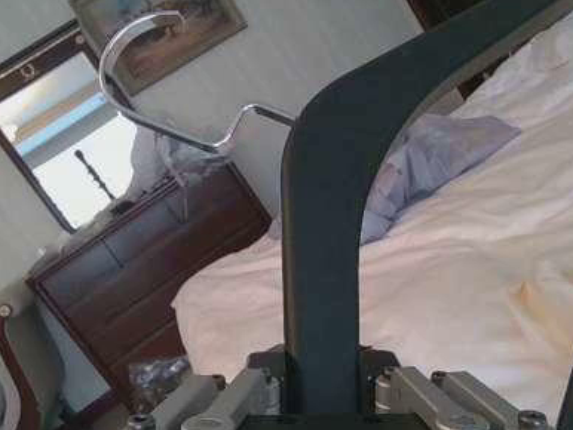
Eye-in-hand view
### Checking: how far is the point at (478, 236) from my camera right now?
0.73 meters.

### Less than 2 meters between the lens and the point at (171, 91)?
No.

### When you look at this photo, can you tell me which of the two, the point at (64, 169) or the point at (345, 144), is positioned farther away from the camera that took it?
The point at (64, 169).

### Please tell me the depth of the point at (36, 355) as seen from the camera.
2.78 meters.

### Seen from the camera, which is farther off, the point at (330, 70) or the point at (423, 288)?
The point at (330, 70).

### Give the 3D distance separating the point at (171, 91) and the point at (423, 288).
2.94 meters.

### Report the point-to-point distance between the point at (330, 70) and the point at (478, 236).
3.01 meters.

